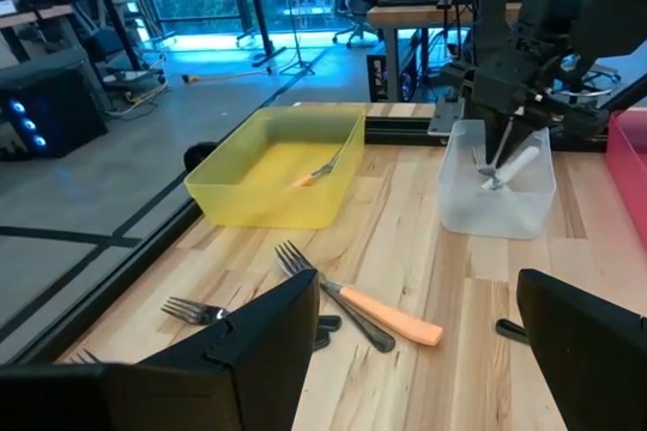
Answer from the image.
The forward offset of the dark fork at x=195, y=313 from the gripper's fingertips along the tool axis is 23.2 centimetres.
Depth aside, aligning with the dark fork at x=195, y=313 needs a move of 19.7 centimetres left and 16.3 centimetres down.
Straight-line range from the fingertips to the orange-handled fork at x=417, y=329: 24.1 centimetres.
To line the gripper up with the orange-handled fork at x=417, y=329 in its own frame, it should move 1.9 centimetres right and 15.0 centimetres down.
